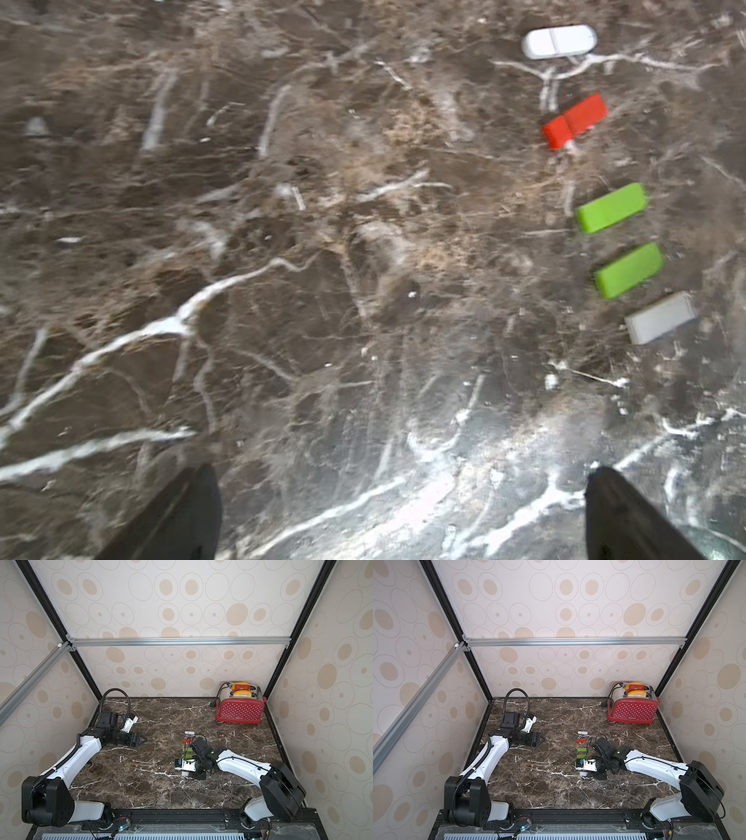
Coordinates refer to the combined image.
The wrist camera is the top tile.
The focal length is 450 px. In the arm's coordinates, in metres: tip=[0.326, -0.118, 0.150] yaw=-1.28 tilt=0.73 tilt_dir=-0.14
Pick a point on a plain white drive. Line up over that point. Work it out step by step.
Plain white drive: at (660, 317)
Where the gripper would land: (298, 396)
Gap right in the image ~ 0.247 m
Gap up in the image ~ 0.037 m
Image right, in the arm's axes = (cos(yaw), sin(yaw)) = (cos(-1.28), sin(-1.28)) = (0.287, -0.958)
Image up, in the arm's axes = (-sin(yaw), cos(yaw)) = (0.958, 0.287)
Move = gap right * image right + gap up * image up = 0.247 * (0.287, -0.958) + 0.037 * (0.958, 0.287) = (0.106, -0.226) m
Goal = tip + move = (0.326, -0.118) + (0.106, -0.226) = (0.432, -0.344) m
Distance to move = sqrt(0.106**2 + (-0.226)**2) = 0.250 m
Lined up before the move (within 0.02 m)? 0.250 >= 0.02, so no
